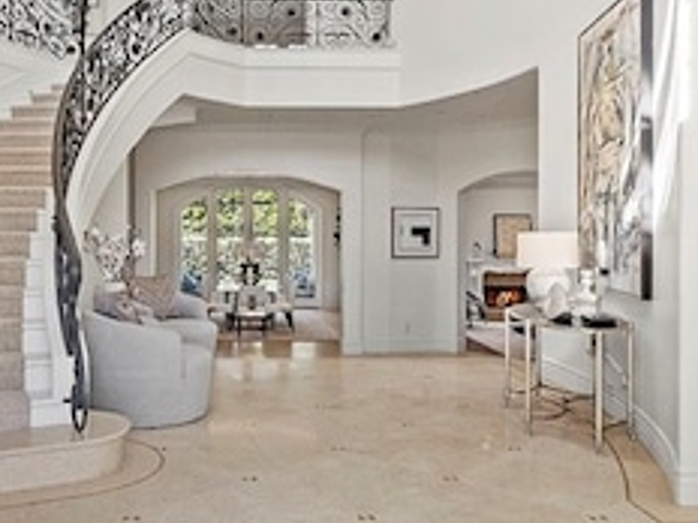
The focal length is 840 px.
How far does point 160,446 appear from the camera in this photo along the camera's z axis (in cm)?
563

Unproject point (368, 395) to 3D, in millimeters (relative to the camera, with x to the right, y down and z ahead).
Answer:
(134, 1190, 7651)

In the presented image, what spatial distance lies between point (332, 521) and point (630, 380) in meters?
2.55

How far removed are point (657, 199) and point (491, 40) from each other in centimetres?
353

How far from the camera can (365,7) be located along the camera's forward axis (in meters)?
10.4

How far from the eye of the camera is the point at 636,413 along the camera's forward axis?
5980 mm

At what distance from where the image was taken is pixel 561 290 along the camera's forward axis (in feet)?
20.9

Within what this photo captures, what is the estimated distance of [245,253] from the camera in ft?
58.8

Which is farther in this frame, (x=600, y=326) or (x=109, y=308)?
(x=109, y=308)

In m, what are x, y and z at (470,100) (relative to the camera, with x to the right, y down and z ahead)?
(1.28, -1.77, 9.28)

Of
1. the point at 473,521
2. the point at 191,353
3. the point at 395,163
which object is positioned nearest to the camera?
the point at 473,521

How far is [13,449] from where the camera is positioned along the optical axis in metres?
4.56

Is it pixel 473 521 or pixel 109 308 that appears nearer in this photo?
pixel 473 521

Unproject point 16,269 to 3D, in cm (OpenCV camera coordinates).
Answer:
(-238, 5, 575)

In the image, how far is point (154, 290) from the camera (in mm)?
9321

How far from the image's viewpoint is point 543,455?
18.4 ft

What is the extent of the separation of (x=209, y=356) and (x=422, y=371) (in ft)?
10.3

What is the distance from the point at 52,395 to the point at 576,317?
139 inches

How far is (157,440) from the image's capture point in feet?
19.0

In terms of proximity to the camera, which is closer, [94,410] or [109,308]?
[94,410]

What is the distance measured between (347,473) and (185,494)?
102 cm

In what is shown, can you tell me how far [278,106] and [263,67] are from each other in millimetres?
489

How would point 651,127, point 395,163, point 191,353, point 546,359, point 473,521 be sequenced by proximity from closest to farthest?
point 473,521 → point 651,127 → point 191,353 → point 546,359 → point 395,163
